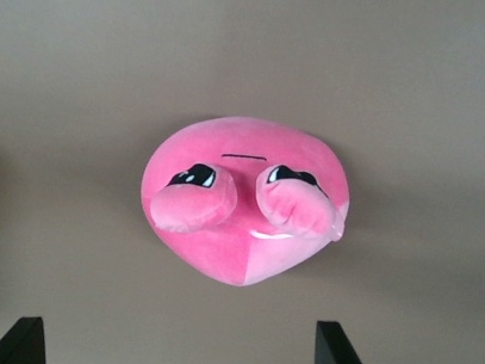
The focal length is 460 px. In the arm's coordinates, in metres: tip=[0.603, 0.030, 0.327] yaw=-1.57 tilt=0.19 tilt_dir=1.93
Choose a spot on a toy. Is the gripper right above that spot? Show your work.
Toy: pixel (242, 198)
Spot straight below the gripper: (240, 204)
Gap right in the picture ≈ 0.002 m
Gap up in the picture ≈ 0.004 m
Picture right, in the arm's axes = (cos(yaw), sin(yaw)) = (cos(-1.57), sin(-1.57)) = (0.001, -1.000)
Picture up, in the arm's axes = (-sin(yaw), cos(yaw)) = (1.000, 0.001)
Move = gap right × picture right + gap up × picture up = 0.002 × (0.001, -1.000) + 0.004 × (1.000, 0.001) = (0.004, -0.002) m
New position = tip + move = (0.603, 0.030) + (0.004, -0.002) = (0.607, 0.028) m
Distance to move = √(0.004² + (-0.002)²) = 0.004 m
Lined up (within 0.02 m)? 0.004 < 0.02, so yes
